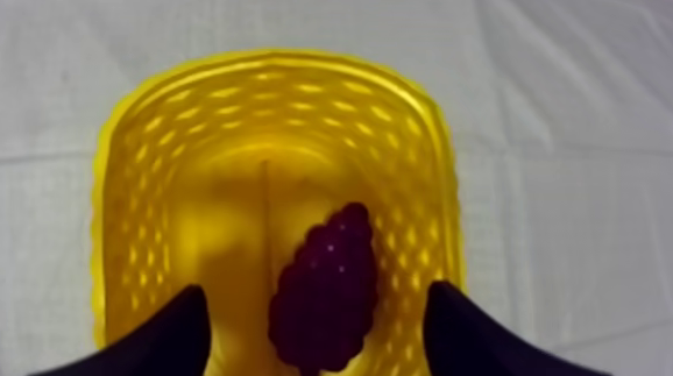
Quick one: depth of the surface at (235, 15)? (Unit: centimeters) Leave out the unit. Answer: 33.1
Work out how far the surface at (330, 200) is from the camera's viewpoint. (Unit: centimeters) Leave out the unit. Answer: 31.2
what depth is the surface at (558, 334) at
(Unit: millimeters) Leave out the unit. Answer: 321
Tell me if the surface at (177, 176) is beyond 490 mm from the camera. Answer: No.
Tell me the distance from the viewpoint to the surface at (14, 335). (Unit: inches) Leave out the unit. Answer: 10.3
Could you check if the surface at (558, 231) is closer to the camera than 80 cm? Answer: Yes.
